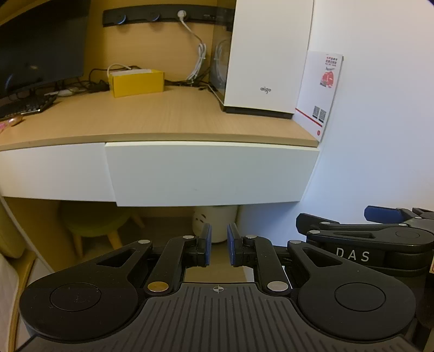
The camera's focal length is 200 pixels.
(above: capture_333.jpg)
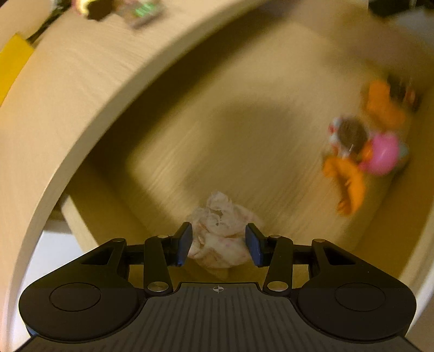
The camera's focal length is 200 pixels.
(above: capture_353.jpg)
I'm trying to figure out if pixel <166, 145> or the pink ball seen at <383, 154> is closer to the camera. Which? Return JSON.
{"answer": "pink ball seen at <383, 154>"}

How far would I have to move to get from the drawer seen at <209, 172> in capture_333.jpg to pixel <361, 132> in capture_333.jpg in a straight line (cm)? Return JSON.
{"answer_cm": 31.6}

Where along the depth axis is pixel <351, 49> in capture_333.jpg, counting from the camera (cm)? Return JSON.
{"answer_cm": 26.7}

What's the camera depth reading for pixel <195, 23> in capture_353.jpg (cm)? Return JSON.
{"answer_cm": 10.4}

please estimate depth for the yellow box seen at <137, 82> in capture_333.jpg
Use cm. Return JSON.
{"answer_cm": 57.4}

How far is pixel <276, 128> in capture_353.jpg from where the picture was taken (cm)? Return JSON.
{"answer_cm": 21.1}

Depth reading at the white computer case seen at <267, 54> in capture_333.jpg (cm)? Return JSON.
{"answer_cm": 39.6}

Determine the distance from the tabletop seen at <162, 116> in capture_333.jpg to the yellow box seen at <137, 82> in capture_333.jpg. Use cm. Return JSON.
{"answer_cm": 28.5}

